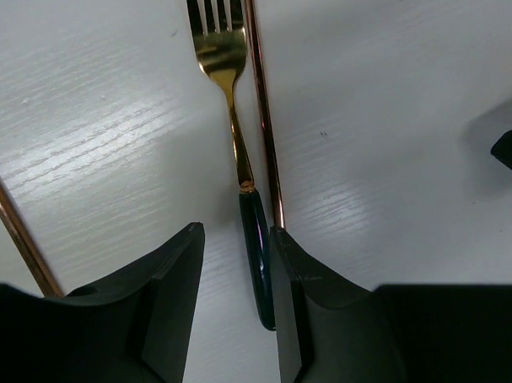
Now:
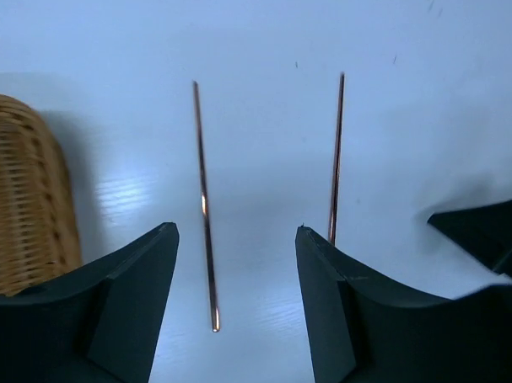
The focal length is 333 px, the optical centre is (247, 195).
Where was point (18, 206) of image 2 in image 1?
out of view
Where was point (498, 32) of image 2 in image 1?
out of view
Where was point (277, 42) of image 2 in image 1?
out of view
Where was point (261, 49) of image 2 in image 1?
out of view
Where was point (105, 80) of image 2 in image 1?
out of view
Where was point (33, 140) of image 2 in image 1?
out of view
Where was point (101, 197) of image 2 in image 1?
out of view
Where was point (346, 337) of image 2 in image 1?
on the gripper
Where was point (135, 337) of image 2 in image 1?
on the gripper
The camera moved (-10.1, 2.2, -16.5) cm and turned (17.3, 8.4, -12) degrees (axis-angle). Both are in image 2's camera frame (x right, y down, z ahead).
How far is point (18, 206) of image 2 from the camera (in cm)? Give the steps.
In image 1: out of view, so can't triangulate
Depth ≈ 26.0 cm
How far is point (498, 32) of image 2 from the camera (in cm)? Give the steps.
In image 1: out of view, so can't triangulate
Depth ≈ 38.7 cm
